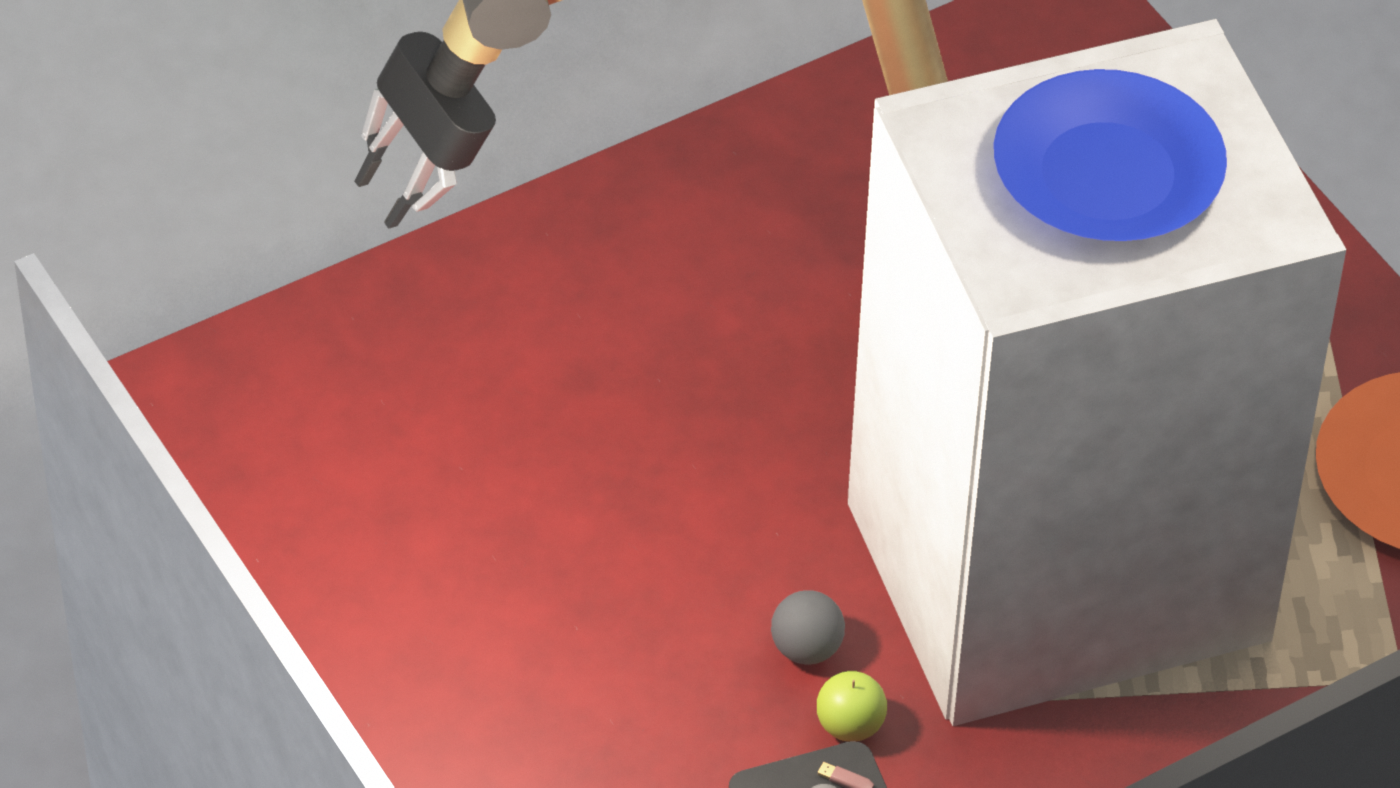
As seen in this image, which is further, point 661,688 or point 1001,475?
point 661,688

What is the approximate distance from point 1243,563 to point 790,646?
41.0 cm

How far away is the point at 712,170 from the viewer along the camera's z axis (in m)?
4.57

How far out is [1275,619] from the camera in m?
4.19

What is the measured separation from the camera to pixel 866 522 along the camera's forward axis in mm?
4256

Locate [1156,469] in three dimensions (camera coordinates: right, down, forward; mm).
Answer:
(389, 64, 3947)

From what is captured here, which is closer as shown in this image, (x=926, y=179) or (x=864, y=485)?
(x=926, y=179)

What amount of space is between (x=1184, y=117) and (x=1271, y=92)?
201.9 centimetres

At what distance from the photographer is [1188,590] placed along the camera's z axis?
4.11 m

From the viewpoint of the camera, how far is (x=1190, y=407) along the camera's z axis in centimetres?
389.5

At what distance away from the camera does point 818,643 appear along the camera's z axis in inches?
163.10

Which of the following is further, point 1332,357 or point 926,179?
point 1332,357

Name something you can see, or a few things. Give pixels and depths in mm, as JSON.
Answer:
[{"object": "plate", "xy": [1110, 155], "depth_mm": 3857}]

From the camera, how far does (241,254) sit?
5.65 metres

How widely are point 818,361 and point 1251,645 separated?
1.679ft

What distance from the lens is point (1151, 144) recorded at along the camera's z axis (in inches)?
152.21

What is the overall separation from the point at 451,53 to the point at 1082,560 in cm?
71.3

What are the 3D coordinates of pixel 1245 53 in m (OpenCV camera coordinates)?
(0.695, -0.434, 5.899)
